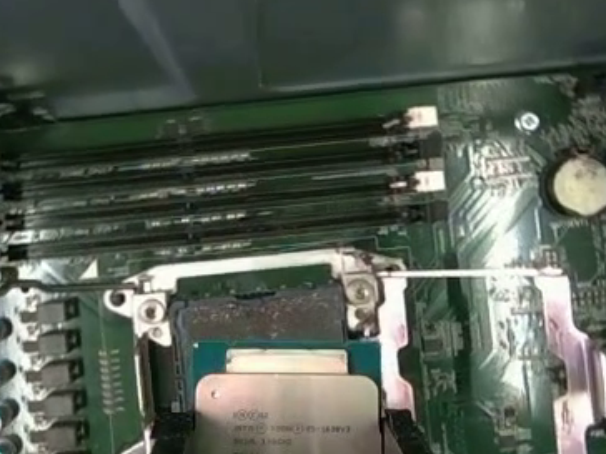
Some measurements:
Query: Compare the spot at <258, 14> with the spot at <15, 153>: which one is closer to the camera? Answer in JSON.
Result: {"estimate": "spot at <258, 14>"}
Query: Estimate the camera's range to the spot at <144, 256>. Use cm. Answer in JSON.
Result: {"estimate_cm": 22.4}
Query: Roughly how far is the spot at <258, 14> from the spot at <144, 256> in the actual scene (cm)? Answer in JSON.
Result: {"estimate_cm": 11.3}
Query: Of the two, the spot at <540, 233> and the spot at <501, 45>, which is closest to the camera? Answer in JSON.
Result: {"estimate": "spot at <501, 45>"}
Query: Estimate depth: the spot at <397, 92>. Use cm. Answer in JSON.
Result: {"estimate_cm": 22.7}
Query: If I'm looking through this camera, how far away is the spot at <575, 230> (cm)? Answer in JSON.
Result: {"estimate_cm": 23.4}
